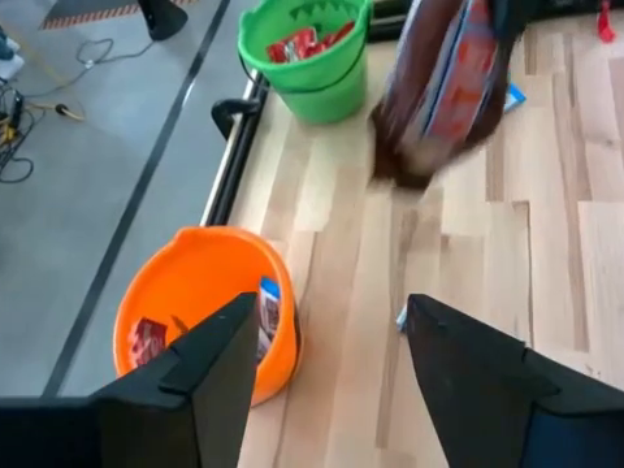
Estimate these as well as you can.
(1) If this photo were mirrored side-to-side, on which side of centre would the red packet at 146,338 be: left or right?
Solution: right
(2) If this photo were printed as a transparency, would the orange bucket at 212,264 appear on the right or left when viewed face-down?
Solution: right
